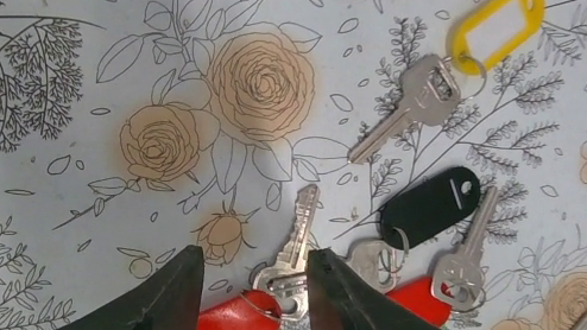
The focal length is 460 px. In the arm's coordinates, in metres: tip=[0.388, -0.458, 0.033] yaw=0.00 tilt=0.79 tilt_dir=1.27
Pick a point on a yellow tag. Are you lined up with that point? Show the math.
Yellow tag: pixel (487, 36)
Going straight down, the gripper lands at: (236, 245)
Offset right in the image ~ 0.101 m
Offset up in the image ~ 0.080 m
Image right, in the arm's axes = (cos(yaw), sin(yaw)) = (cos(0.00), sin(0.00)) = (1.000, 0.000)
Image up, in the arm's axes = (-sin(yaw), cos(yaw)) = (0.000, 1.000)
Move = offset right * image right + offset up * image up = 0.101 * (1.000, 0.000) + 0.080 * (0.000, 1.000) = (0.101, 0.080) m
Goal = tip + move = (0.388, -0.458) + (0.101, 0.080) = (0.489, -0.378) m
Distance to move = sqrt(0.101**2 + 0.080**2) = 0.129 m
Lined up (within 0.02 m)? 0.129 >= 0.02, so no
